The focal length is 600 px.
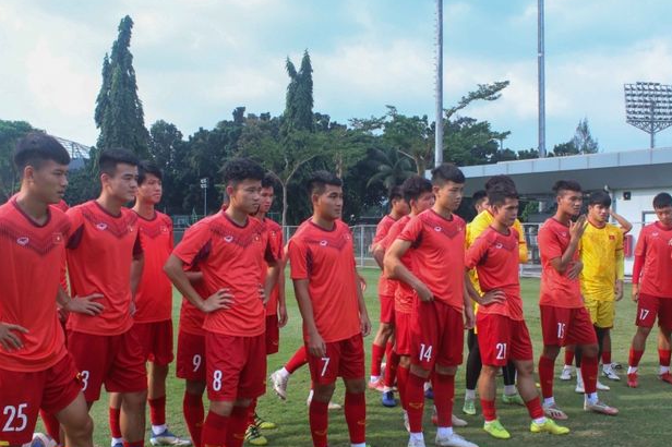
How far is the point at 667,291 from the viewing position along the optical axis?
7241mm

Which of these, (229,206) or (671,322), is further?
(671,322)

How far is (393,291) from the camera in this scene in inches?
257

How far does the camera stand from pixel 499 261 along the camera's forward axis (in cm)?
536

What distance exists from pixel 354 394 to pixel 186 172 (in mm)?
46396

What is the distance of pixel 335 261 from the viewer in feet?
15.2

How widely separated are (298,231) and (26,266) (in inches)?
76.4

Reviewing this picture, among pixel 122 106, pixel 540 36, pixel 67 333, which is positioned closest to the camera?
pixel 67 333

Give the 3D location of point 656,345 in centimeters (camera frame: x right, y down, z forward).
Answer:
(492, 187, 921)

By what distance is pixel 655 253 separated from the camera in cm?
737

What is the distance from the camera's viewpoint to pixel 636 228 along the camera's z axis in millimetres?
20864

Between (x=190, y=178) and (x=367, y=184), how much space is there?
14.7 metres

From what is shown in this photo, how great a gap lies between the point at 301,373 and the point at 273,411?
1541mm

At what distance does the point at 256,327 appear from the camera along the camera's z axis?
4.22m

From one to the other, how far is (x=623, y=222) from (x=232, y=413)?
5.50 m

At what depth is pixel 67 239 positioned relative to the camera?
3.96 m

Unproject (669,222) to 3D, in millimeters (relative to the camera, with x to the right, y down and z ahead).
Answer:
(4132, -7, 7434)

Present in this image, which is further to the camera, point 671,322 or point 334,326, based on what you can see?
point 671,322

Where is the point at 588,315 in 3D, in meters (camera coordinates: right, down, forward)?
(2.52, 0.92, 6.00)

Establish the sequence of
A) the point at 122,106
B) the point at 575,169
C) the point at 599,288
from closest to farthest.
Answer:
the point at 599,288 → the point at 575,169 → the point at 122,106

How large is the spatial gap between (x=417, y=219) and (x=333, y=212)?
0.78m

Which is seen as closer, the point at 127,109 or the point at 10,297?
the point at 10,297

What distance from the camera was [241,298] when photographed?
4.17m
